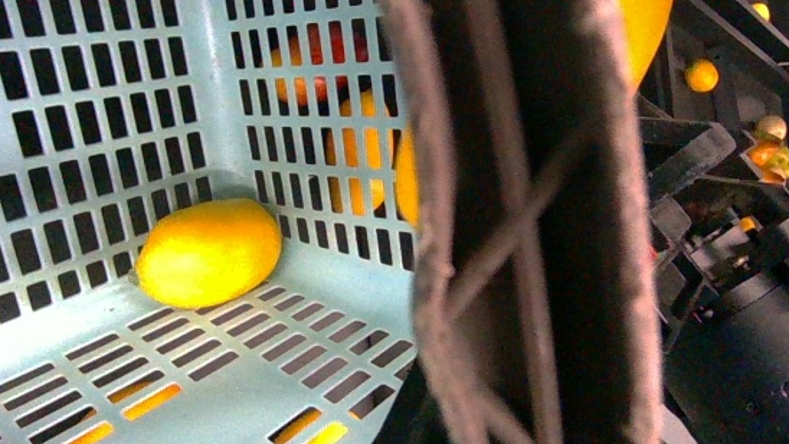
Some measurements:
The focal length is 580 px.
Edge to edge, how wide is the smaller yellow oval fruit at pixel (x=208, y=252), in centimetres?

5.3 centimeters

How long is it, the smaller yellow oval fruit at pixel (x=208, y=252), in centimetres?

7.6 centimeters

